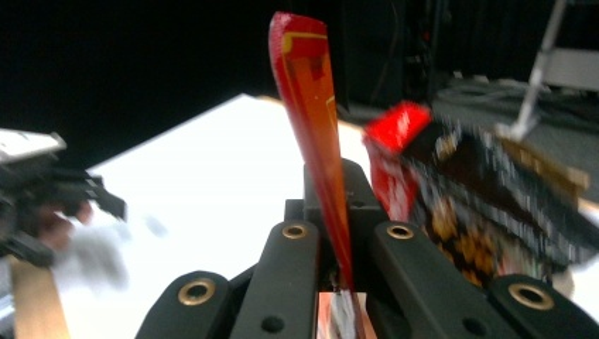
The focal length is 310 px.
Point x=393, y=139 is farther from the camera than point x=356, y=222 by 11 cm.
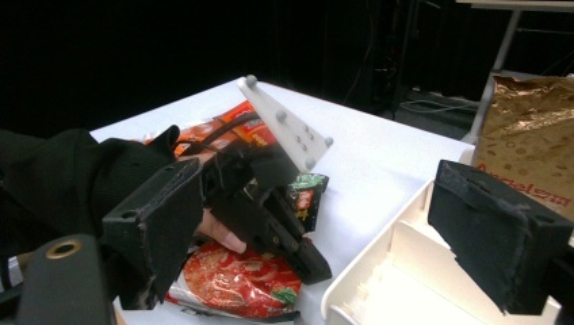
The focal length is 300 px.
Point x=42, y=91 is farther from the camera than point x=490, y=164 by 72 cm.
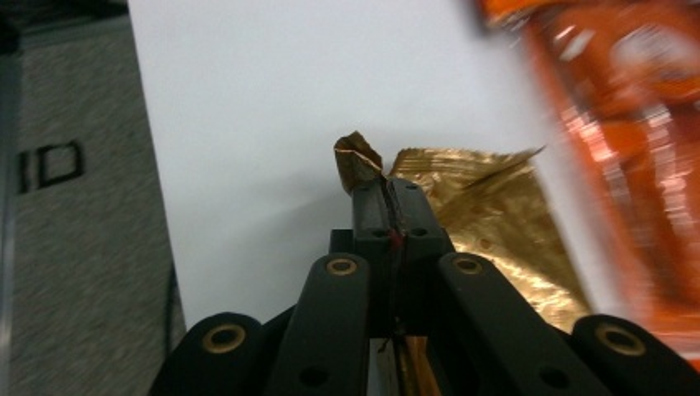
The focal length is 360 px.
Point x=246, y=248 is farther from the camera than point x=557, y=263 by 4 cm.
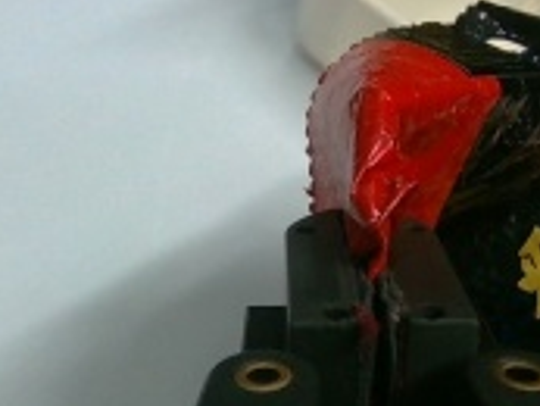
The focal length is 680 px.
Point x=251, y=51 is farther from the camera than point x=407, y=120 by 22 cm.
